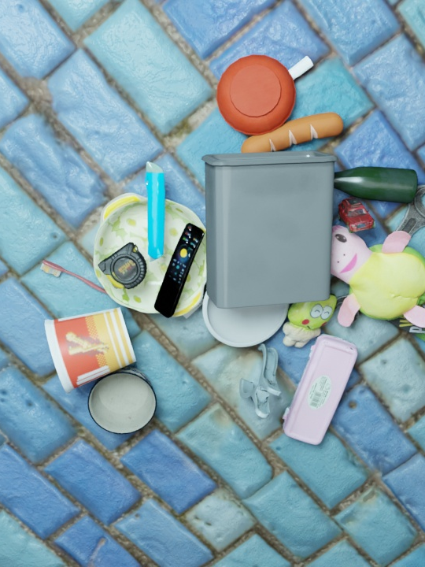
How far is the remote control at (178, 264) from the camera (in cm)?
113.0
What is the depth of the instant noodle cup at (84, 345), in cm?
118.0
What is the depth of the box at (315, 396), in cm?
127.6
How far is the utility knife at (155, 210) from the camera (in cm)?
110.8
